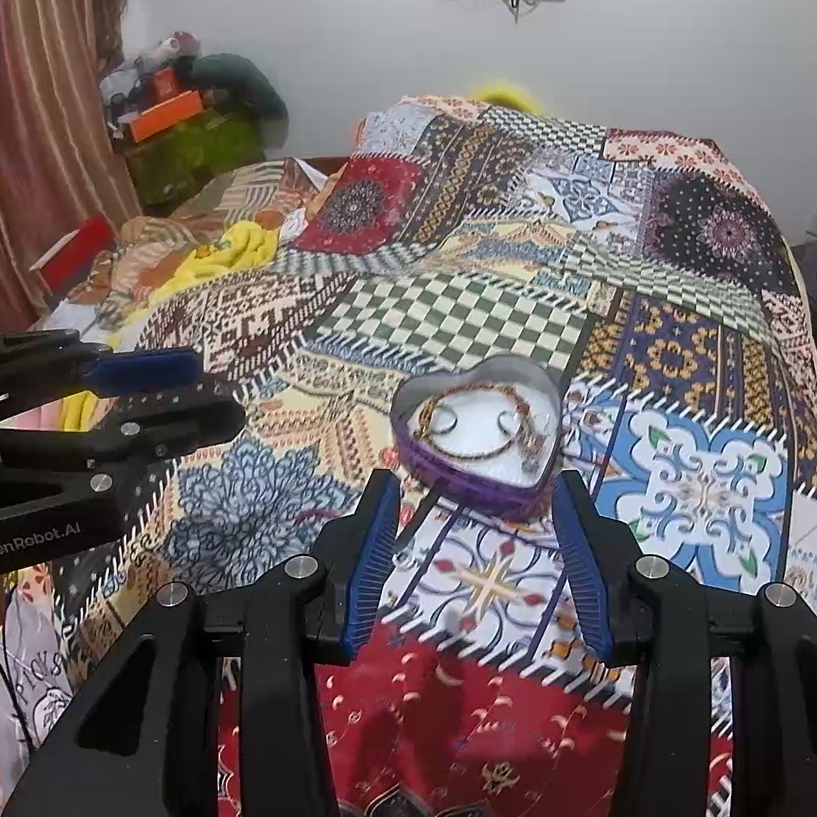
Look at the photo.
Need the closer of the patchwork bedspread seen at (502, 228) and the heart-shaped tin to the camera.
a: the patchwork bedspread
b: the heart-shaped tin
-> b
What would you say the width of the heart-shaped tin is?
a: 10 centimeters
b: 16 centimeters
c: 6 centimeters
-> a
